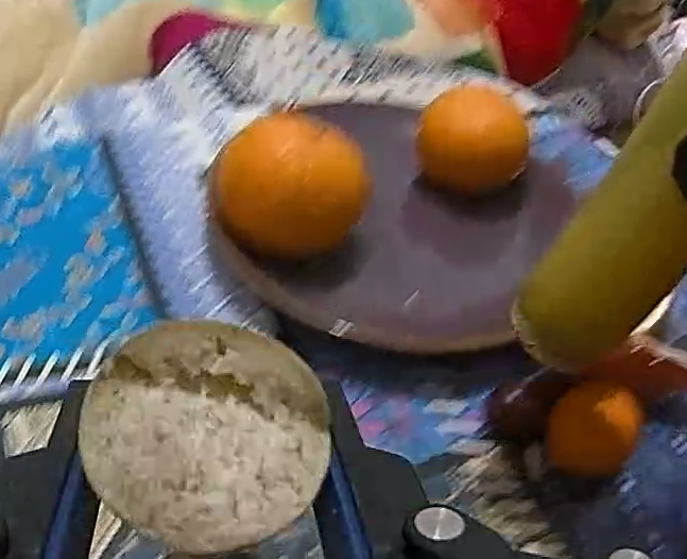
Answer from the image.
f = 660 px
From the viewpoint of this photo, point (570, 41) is 71.9 centimeters away.
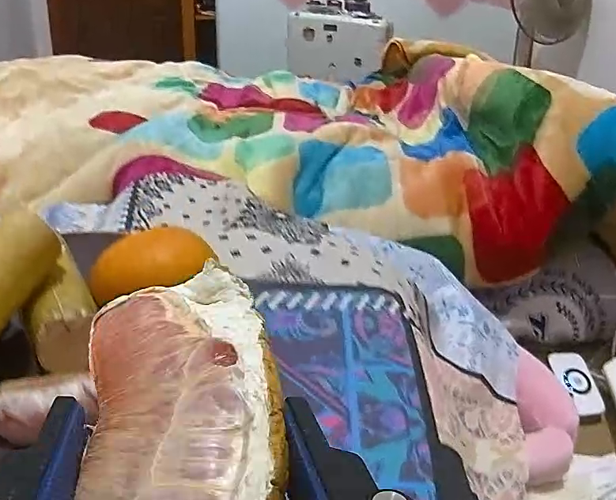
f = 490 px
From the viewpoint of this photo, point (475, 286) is 54.8 centimeters away.
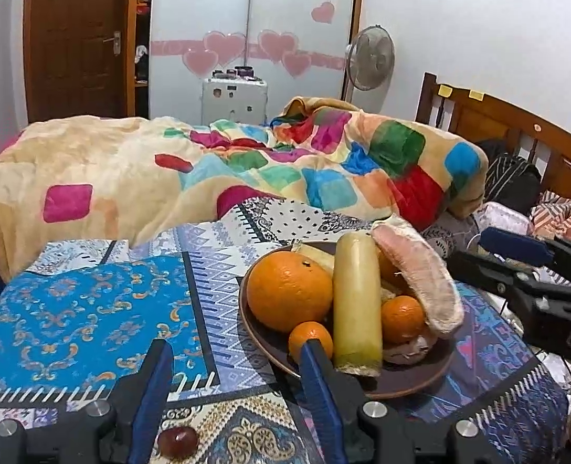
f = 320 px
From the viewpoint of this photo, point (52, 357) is 18.9 centimeters away.
